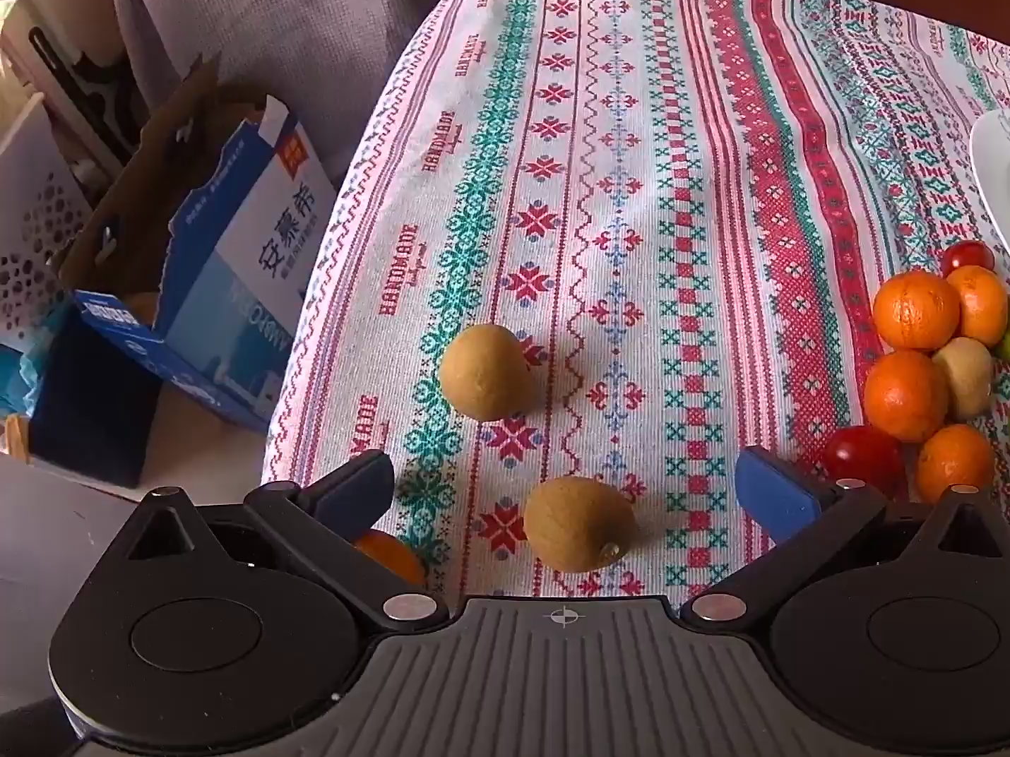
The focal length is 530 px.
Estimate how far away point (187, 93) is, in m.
0.322
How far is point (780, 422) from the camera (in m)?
0.158
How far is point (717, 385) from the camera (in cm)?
16.8
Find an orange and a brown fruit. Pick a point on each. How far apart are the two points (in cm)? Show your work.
Orange: pixel (904, 392), depth ≈ 13.9 cm
Brown fruit: pixel (578, 525), depth ≈ 12.3 cm
Offset across the image ≈ 10.6 cm
Depth offset = 13.9 − 12.3 = 1.6 cm
Total distance = √(offset across the image² + depth offset²) = √(10.6² + 1.6²) = 10.7 cm
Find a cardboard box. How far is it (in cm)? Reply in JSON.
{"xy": [190, 264], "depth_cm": 30.8}
